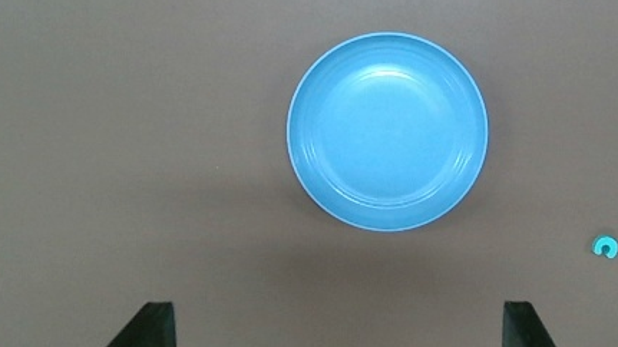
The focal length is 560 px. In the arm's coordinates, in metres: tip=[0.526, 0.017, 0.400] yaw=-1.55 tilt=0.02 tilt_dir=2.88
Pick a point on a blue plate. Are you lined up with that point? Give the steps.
Blue plate: pixel (389, 126)
Spot straight below the gripper: (368, 122)
Gap right in the picture ≈ 0.022 m
Gap up in the picture ≈ -0.004 m
Picture right, in the arm's axes = (cos(yaw), sin(yaw)) = (cos(-1.55), sin(-1.55)) = (0.021, -1.000)
Picture up, in the arm's axes = (-sin(yaw), cos(yaw)) = (1.000, 0.021)
Move = gap right × picture right + gap up × picture up = 0.022 × (0.021, -1.000) + (-0.004) × (1.000, 0.021) = (-0.004, -0.022) m
New position = tip + move = (0.526, 0.017) + (-0.004, -0.022) = (0.522, -0.005) m
Distance to move = √((-0.004)² + (-0.022)²) = 0.022 m
Lined up (within 0.02 m)? 0.022 ≥ 0.02, so no
